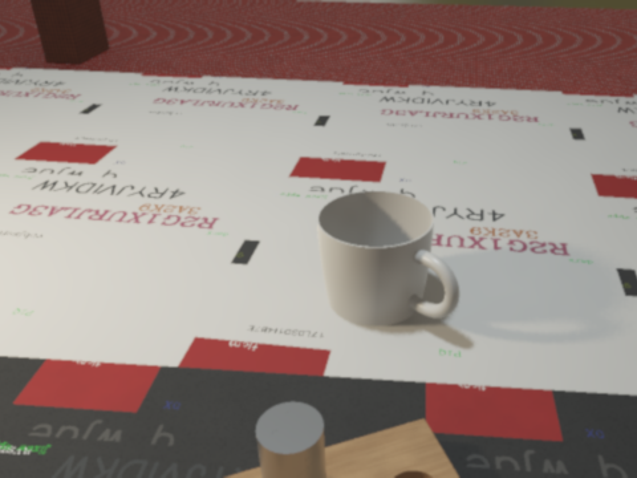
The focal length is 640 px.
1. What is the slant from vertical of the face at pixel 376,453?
About 90 degrees
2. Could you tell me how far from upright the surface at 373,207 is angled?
About 2 degrees
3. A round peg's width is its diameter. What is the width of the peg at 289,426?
About 0.032 m
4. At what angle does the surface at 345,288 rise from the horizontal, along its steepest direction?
About 85 degrees
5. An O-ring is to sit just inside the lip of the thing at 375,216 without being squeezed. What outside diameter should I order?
About 0.083 m
